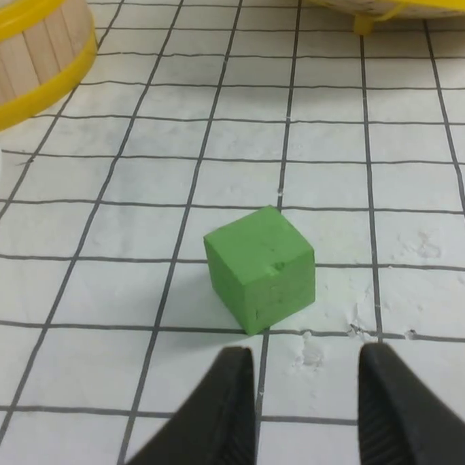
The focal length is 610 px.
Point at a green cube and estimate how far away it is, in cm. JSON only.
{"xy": [261, 268], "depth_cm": 22.9}
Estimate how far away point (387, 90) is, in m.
0.375
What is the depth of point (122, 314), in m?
0.258
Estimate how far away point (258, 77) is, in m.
0.392
